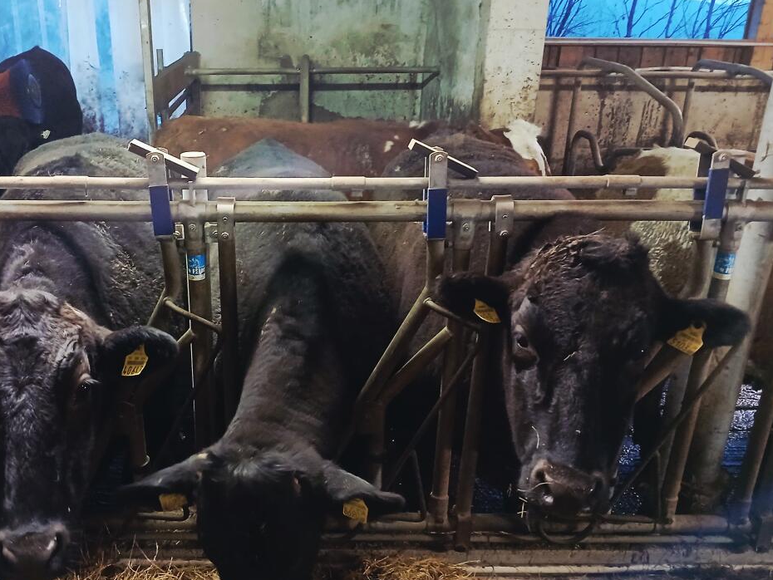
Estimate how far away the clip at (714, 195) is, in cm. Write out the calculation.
Opposite edges: (718, 168), (710, 231)
Physical span ≈ 15.9 cm
Span in the image = √((718 − 710)² + (231 − 168)²) = 64 px
Focal length ≈ 750 px
Depth = focal length × physical span ÷ span in the image = 750 × 15.9 ÷ 64 = 186.3 cm
